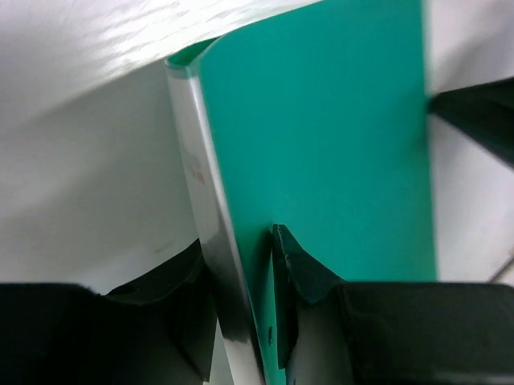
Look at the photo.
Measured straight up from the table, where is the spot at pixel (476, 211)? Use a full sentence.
The spot at pixel (476, 211) is 0.0 cm above the table.
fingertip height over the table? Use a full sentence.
The fingertips are 2.6 cm off the table.
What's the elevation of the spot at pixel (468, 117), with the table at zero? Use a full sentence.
Relative to the table, the height of the spot at pixel (468, 117) is 2.7 cm.
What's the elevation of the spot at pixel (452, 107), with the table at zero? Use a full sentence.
The spot at pixel (452, 107) is 1.6 cm above the table.
